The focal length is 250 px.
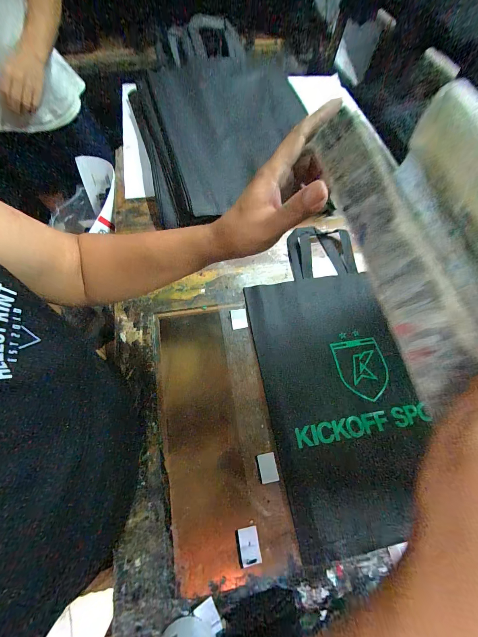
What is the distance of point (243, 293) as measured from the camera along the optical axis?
20.03 inches

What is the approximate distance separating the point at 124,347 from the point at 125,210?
0.335 metres

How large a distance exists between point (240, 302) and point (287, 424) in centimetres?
23.9

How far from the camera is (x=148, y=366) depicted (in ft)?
1.421

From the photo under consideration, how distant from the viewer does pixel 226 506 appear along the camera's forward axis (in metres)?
0.372

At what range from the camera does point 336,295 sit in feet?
1.644

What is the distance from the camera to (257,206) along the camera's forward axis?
23.2 centimetres

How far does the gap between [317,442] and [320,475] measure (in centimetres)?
4.7

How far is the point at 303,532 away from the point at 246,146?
2.057 ft

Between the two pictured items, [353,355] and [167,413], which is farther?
[353,355]

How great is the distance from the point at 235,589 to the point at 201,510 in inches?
3.97

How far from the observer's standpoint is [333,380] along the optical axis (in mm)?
448

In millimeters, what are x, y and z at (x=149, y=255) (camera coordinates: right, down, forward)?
(-108, -77, 302)

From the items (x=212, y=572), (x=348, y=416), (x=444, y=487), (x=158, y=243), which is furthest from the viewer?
(x=348, y=416)

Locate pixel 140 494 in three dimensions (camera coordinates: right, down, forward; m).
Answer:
(-0.144, 0.258, 0.365)

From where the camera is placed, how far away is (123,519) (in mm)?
348

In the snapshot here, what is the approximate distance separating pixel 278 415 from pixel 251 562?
0.195 m

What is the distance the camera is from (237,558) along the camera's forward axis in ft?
1.137

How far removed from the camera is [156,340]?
459 millimetres

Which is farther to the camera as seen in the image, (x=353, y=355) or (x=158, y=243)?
(x=353, y=355)

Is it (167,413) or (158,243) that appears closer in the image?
(158,243)

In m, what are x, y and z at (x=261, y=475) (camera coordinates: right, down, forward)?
(0.035, 0.243, 0.385)

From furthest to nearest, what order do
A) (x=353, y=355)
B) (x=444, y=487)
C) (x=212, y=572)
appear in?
(x=353, y=355)
(x=212, y=572)
(x=444, y=487)
